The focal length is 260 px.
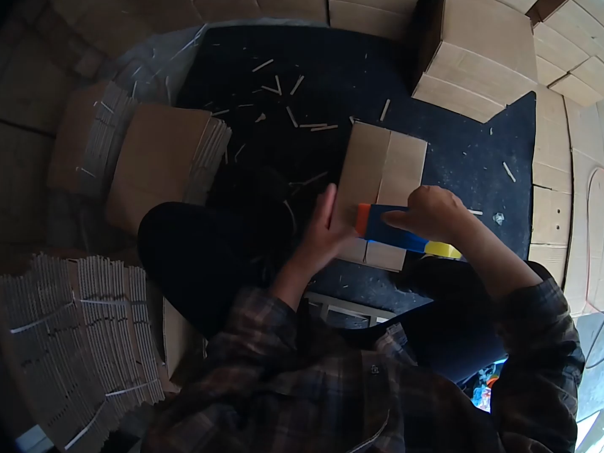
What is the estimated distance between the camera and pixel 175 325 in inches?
20.92

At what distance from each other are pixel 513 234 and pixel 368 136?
22.83 inches

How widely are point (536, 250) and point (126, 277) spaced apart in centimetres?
118.3

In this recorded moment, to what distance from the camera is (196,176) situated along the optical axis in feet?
2.135

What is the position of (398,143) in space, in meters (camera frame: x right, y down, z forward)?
(0.169, -0.151, 0.432)

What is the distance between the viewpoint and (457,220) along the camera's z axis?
0.834 ft

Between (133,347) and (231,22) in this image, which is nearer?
(133,347)

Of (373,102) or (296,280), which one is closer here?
(296,280)

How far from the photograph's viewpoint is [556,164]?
56.5 cm

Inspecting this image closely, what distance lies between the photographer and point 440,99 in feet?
1.885

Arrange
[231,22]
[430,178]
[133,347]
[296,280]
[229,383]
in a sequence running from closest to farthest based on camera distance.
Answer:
[229,383] < [296,280] < [133,347] < [430,178] < [231,22]

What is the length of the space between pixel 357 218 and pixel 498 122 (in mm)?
616

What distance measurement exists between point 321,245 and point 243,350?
192 millimetres

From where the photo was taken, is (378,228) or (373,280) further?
(373,280)

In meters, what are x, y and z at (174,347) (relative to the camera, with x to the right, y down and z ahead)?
(-0.317, 0.281, 0.526)

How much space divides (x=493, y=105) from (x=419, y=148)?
1.102ft

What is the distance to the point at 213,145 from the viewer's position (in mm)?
663

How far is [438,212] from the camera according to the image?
270 mm

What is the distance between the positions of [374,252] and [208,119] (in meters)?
0.529

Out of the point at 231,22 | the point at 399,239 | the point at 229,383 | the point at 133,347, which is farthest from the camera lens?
the point at 231,22

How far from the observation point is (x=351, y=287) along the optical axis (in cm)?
69.5

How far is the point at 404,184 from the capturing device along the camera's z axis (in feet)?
1.414

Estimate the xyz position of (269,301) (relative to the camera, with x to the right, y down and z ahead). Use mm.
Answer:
(-47, 104, 356)
